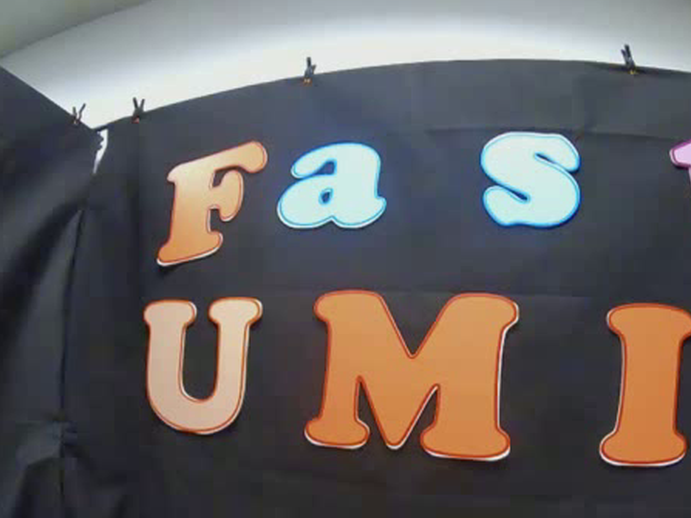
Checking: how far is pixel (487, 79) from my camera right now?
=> ~3.6 ft
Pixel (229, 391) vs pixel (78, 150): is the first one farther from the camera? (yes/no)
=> no
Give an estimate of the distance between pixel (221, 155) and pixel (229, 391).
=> ~2.2 ft
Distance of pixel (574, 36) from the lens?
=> ~4.2 ft
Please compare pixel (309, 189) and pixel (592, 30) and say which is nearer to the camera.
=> pixel (309, 189)
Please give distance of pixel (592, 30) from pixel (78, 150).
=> ~5.2 ft
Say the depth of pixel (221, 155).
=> ~4.0 ft
